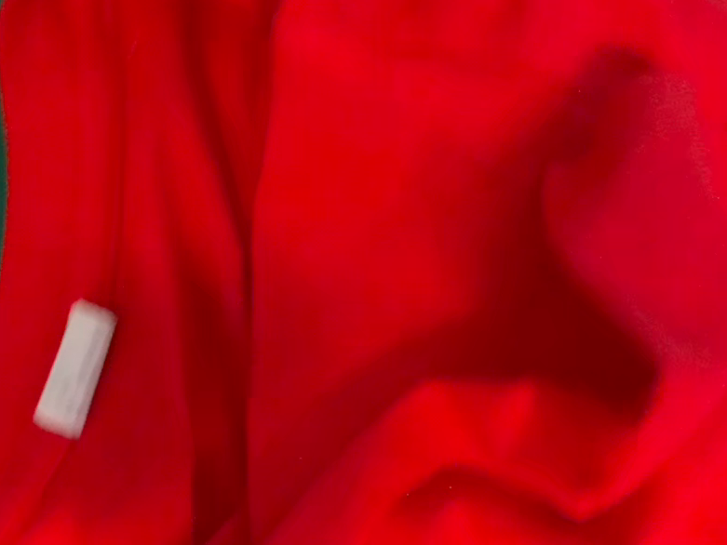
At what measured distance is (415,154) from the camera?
15.3 centimetres

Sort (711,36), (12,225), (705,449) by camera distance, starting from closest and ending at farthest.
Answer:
(12,225) → (705,449) → (711,36)

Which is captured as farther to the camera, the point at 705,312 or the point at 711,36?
the point at 711,36

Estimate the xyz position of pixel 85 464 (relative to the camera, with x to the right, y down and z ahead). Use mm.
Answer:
(-62, 40, 128)

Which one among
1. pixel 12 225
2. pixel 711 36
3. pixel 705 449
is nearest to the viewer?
pixel 12 225

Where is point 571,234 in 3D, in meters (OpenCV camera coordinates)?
(0.042, -0.007, 0.149)

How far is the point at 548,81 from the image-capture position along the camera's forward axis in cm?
15.8

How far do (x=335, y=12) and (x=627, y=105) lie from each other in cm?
6.8

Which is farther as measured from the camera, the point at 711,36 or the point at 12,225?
the point at 711,36

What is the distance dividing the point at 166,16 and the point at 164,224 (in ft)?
0.15

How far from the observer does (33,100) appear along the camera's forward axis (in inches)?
5.13

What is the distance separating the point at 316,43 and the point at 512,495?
10.0cm

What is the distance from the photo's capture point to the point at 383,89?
147mm

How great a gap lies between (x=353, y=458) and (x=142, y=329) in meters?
0.05

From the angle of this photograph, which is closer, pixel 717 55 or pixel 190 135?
pixel 190 135

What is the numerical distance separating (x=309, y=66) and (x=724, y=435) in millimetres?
121

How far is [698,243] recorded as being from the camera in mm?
150

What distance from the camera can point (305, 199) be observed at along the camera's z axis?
146mm

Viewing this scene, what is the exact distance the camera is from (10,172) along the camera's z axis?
12.9cm

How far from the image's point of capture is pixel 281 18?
129 mm

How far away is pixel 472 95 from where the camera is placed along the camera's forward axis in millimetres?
154

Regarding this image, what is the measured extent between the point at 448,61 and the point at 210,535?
0.11 m

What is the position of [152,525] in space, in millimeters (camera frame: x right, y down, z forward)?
(-47, 52, 130)
